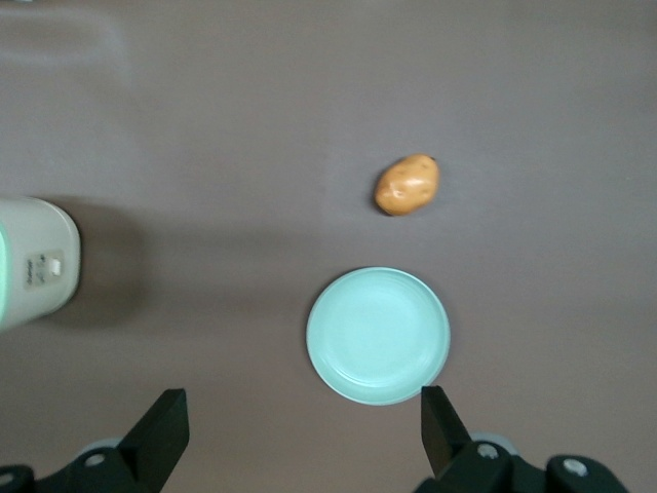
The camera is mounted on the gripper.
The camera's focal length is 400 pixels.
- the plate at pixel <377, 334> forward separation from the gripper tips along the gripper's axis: 40.1 centimeters
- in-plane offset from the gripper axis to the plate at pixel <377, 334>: 7.1 centimeters to the right, then 12.4 centimeters down
